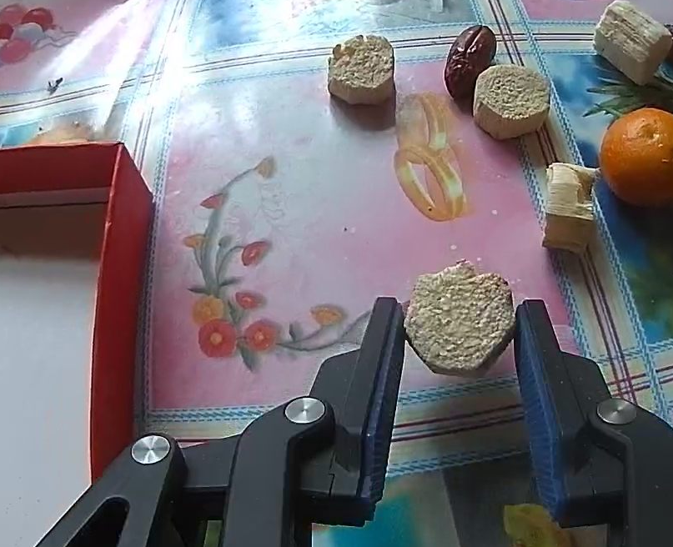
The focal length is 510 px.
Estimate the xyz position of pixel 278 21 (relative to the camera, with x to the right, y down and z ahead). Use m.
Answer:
(-0.029, -0.108, 0.205)

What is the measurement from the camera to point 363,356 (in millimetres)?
102

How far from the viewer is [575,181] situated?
0.134 meters

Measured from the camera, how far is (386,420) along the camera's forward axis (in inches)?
3.63

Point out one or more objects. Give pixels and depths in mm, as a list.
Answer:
- bench (313,224): 162 mm
- red box (123,234): 145 mm

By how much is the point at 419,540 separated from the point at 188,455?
0.070 metres

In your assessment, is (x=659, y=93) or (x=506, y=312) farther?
(x=659, y=93)

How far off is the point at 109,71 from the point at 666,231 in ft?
0.783

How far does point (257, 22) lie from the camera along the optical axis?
0.207 m

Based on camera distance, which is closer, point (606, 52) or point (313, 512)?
point (313, 512)

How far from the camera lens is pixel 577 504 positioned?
0.066m

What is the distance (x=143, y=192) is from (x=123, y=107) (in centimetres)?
5.9

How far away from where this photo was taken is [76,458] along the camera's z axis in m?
0.135

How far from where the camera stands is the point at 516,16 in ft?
0.634

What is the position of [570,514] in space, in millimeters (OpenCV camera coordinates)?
(33, 39, 67)

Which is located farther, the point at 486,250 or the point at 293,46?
the point at 293,46

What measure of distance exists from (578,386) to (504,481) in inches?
2.06

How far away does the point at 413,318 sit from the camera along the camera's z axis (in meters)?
0.117
